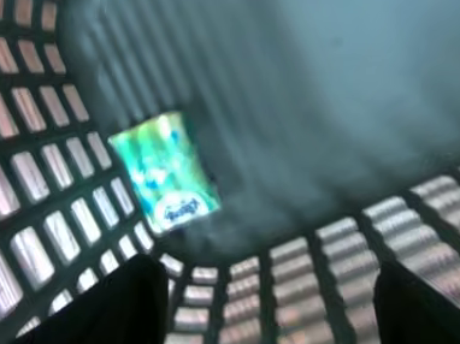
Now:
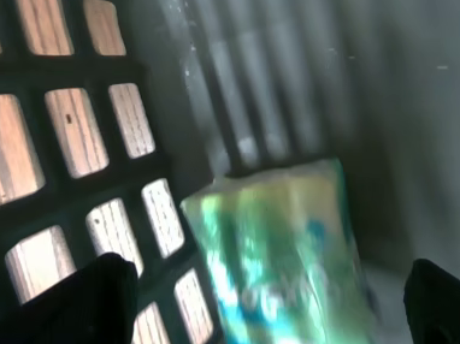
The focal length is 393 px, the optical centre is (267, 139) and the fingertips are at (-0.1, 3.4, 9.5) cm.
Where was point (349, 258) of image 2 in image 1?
[193, 147]
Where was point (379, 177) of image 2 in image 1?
[205, 114]
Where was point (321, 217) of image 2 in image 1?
[176, 130]
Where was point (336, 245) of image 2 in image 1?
[185, 141]
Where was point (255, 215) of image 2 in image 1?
[146, 135]
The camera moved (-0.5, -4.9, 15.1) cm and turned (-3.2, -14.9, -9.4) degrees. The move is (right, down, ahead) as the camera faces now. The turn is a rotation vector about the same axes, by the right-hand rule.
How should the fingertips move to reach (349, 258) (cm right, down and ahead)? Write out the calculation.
Match in image 1: (193, 147)
Lens distortion: small
Corrected for the turn = (193, 147) rotated by (3.2, 14.9, 9.4) degrees = (297, 121)
Shift in y = 121 − 258 = -137 px
Pixels from centre = 121 − 139 = -18 px
Depth = (focal length × move down − pixels from centre × move ahead) ÷ shift = (393 × (-4.9) − (-18) × 15.1) ÷ (-137) = (-1925.7 − (-271.8)) ÷ (-137) = -1653.9 ÷ (-137) = 12.1 cm
Right of the camera = (x − centre x) × depth ÷ focal length = (349 − 267) × 12.1 ÷ 393 = 2.5 cm
Down from the camera = (y − centre y) × depth ÷ focal length = (258 − 139) × 12.1 ÷ 393 = 3.7 cm
From the fingertips = (right, down, depth) − fingertips = (2.5, 3.7, 12.1) − (-0.1, 3.4, 9.5) = (2.6, 0.3, 2.6) cm
Is that point where the fingertips would close? no
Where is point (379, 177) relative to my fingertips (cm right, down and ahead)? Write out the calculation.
Match in image 1: (205, 114)
Lens distortion: small
Corrected for the turn = (205, 114) rotated by (3.2, 14.9, 9.4) degrees = (314, 91)
Shift in y = 91 − 177 = -86 px
Pixels from centre = 91 − 139 = -48 px
Depth = (focal length × move down − pixels from centre × move ahead) ÷ shift = (393 × (-4.9) − (-48) × 15.1) ÷ (-86) = (-1925.7 − (-724.8)) ÷ (-86) = -1200.9 ÷ (-86) = 14.0 cm
Right of the camera = (x − centre x) × depth ÷ focal length = (379 − 267) × 14.0 ÷ 393 = 4.0 cm
Down from the camera = (y − centre y) × depth ÷ focal length = (177 − 139) × 14.0 ÷ 393 = 1.4 cm
From the fingertips = (right, down, depth) − fingertips = (4.0, 1.4, 14.0) − (-0.1, 3.4, 9.5) = (4.1, -2.0, 4.5) cm
Is that point where the fingertips would close? no
